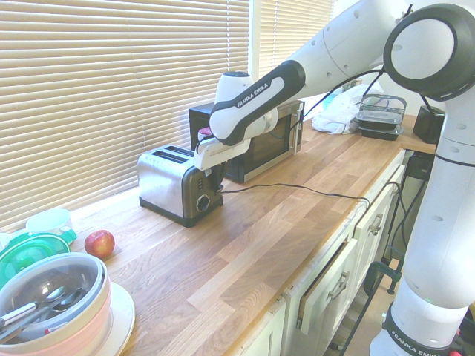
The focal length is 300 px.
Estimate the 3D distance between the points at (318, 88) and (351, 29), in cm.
11.1
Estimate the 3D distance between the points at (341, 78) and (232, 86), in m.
0.28
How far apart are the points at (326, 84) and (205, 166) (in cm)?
39.3
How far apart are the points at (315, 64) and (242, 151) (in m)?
0.43
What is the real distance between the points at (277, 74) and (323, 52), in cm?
8.7
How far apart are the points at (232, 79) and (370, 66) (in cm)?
31.9
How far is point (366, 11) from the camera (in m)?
0.46
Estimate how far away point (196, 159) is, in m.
0.81
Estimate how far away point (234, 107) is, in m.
0.63
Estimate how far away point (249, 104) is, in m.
0.60
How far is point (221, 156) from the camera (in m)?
0.85
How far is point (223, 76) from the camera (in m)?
0.73
